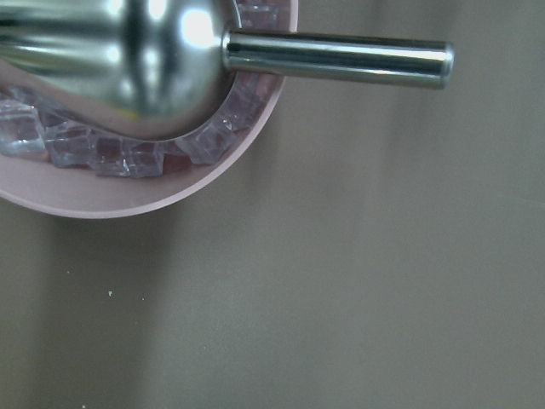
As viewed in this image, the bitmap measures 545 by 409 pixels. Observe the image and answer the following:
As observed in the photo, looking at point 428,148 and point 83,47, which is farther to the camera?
point 428,148

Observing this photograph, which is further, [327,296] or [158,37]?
[327,296]

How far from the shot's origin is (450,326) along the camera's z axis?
12.24 inches

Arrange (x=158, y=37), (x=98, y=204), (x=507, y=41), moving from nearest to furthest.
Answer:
(x=158, y=37) < (x=98, y=204) < (x=507, y=41)

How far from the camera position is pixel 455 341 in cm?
31.3

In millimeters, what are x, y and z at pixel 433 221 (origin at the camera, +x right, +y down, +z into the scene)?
(121, 14, 298)

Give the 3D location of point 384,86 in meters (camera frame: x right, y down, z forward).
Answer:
(0.080, -0.084, 0.284)

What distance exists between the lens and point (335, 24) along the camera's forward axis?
0.910ft

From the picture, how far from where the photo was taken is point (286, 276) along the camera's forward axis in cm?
30.3

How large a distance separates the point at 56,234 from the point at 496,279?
0.339 m

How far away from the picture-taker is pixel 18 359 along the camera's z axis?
12.19 inches

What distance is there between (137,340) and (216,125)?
19.4 centimetres

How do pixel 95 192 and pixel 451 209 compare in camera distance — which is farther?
pixel 451 209

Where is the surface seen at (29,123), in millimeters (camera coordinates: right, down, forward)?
(-136, -44, 218)

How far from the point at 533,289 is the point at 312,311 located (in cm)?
17.4

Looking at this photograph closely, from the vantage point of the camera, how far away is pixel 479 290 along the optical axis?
30.7 cm

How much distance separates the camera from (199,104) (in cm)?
18.8

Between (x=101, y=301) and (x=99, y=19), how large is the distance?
8.36 inches

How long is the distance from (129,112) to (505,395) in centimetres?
35.3

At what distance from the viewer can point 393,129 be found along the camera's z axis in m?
0.288

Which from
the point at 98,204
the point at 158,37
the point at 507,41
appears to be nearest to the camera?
the point at 158,37

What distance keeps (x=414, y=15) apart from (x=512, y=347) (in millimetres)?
266

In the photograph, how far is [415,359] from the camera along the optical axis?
1.032 ft
